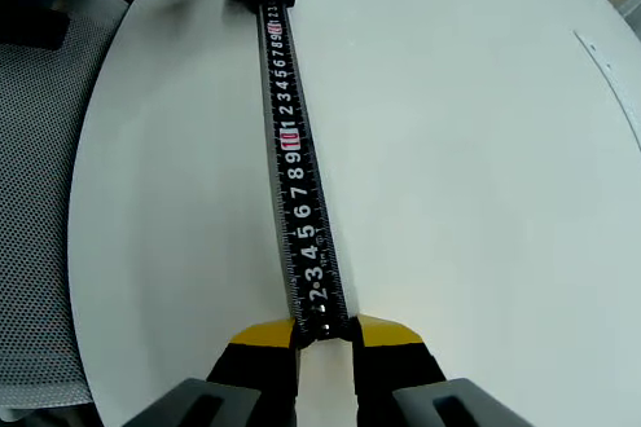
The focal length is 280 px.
Prompt: What's the grasp width for the tape measure (cm)? Reply in plain English.
Response: About 2.3 centimeters across.

Prompt: The tape measure is how far from the camera (cm)? Reply in plain English.
Response: I'd estimate 12.1 centimeters.

